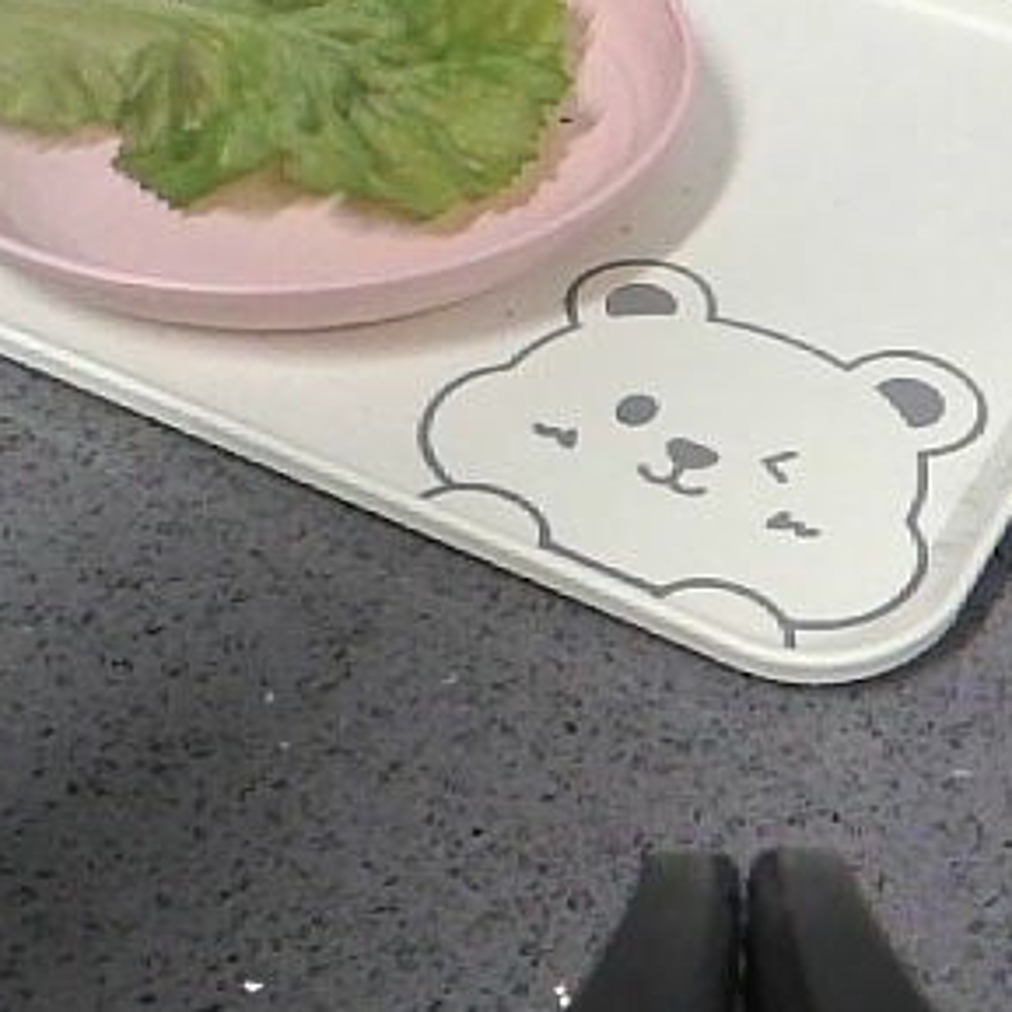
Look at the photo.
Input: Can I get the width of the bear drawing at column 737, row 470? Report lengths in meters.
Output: 0.103 meters.
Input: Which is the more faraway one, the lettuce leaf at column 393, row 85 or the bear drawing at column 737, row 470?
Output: The lettuce leaf.
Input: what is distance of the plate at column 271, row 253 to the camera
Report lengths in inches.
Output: 16.2 inches.
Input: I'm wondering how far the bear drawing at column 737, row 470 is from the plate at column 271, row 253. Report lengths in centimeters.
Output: 12.6 centimeters.
